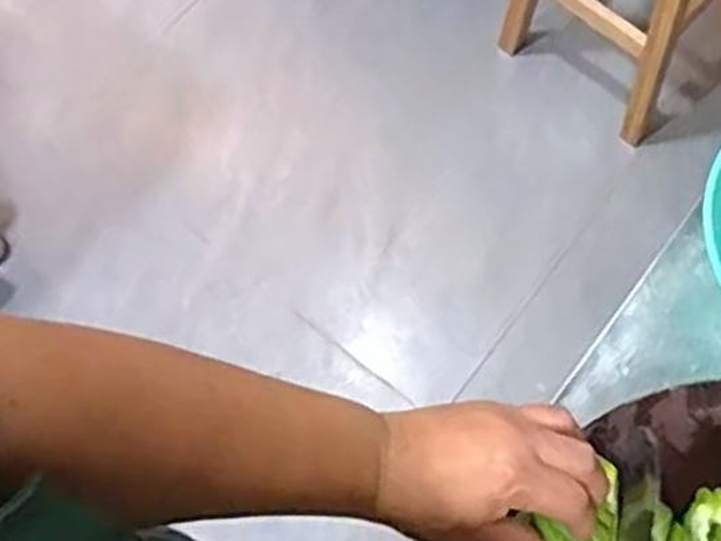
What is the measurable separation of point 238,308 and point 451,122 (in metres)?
0.453

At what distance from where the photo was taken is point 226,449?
0.393m

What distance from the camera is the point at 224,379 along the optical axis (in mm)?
409

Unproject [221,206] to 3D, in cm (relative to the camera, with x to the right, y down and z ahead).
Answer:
(-21.9, -10.2, 144.2)

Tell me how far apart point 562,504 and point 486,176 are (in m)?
0.997

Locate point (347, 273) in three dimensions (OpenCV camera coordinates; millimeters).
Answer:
(-19, 4, 1373)

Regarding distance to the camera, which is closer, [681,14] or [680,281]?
[680,281]

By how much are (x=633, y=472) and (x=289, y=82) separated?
3.632 ft

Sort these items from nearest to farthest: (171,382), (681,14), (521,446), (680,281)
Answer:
(171,382) < (521,446) < (680,281) < (681,14)

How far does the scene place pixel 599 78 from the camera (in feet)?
4.741

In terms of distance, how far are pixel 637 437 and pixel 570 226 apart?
851 millimetres

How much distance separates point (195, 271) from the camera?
4.633ft

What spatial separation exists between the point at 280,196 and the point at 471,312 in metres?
0.360

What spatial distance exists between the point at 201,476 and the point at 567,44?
4.038ft

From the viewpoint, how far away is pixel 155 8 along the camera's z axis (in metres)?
1.550

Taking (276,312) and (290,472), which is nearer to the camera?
(290,472)

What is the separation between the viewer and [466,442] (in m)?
0.451

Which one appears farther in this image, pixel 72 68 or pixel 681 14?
pixel 72 68

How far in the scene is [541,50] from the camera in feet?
4.791

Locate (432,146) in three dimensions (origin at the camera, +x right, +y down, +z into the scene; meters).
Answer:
(0.118, -0.201, 1.435)

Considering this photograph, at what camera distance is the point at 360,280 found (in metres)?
1.369

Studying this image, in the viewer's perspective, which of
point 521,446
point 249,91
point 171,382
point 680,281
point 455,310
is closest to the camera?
point 171,382

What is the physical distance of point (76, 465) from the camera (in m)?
0.355
